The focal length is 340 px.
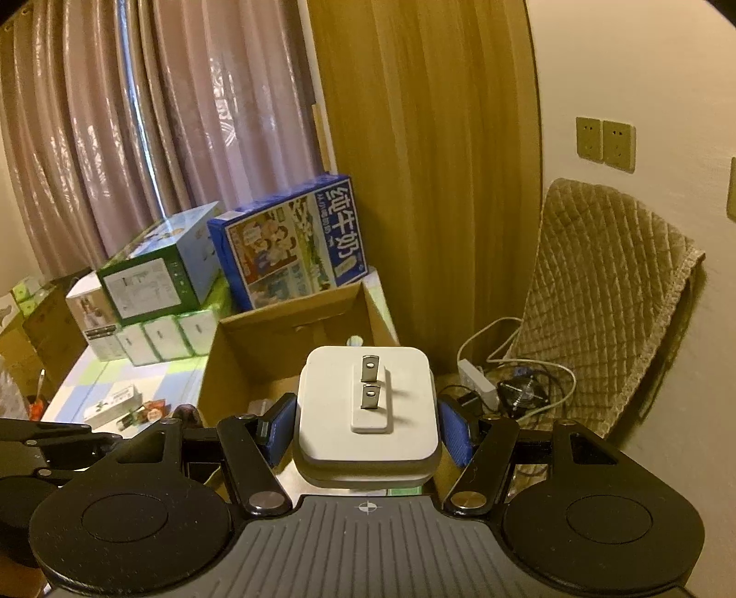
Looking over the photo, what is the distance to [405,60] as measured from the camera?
567 millimetres

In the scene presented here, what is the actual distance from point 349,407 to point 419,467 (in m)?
0.033

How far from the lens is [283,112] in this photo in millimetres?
1274

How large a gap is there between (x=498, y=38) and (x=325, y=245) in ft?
2.069

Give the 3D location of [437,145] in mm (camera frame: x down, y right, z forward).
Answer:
(-380, 157, 681)

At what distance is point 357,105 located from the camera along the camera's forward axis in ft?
2.016

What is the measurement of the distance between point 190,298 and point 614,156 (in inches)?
32.63

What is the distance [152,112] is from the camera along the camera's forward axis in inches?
44.30

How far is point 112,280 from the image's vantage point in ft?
1.681

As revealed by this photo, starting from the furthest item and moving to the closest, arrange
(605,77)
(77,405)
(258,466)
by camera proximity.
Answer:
(77,405) → (605,77) → (258,466)

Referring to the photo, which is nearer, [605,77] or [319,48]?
[605,77]

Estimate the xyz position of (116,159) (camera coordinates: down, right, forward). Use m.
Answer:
(-0.757, -1.192, 1.199)

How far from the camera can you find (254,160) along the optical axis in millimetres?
1357

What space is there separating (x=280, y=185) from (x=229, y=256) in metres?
1.066

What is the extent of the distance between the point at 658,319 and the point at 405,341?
64.9cm

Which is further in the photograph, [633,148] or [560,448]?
[633,148]

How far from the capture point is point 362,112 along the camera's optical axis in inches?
24.55

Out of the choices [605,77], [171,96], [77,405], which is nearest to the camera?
[605,77]

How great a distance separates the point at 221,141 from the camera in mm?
1279

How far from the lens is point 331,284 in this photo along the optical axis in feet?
2.315

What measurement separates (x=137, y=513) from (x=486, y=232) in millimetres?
877

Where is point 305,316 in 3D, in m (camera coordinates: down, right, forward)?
(-0.002, -0.084, 0.474)
